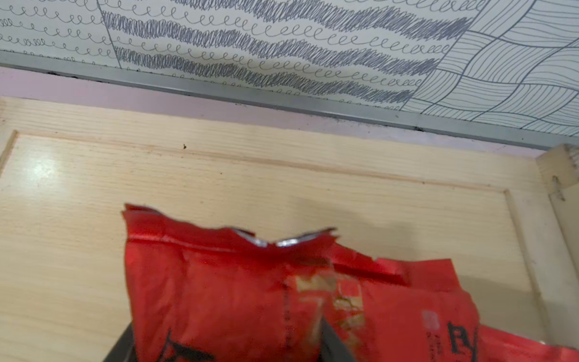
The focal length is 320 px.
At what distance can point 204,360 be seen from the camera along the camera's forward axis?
69 mm

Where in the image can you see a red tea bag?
(216, 290)

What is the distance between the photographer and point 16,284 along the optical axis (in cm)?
12.2

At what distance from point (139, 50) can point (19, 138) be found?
11.95 inches

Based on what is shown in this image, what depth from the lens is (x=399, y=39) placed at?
0.384 meters

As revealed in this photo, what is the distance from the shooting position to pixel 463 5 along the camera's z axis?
348 mm

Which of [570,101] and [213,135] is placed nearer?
[213,135]

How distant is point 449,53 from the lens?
40.4 cm

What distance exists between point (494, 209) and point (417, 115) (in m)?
0.335

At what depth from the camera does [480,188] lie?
0.186 metres

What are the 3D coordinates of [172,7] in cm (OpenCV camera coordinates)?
(-13.5, -18.8, 34.2)

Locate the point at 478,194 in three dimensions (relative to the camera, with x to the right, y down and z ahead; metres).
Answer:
(0.091, 0.005, 0.186)

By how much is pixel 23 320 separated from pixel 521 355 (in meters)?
0.191

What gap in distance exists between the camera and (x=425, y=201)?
0.178 metres

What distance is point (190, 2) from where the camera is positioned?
0.337m

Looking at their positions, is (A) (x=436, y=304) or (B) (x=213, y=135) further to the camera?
(B) (x=213, y=135)

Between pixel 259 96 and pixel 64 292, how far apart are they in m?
0.371

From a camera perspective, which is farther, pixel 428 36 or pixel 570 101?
pixel 570 101
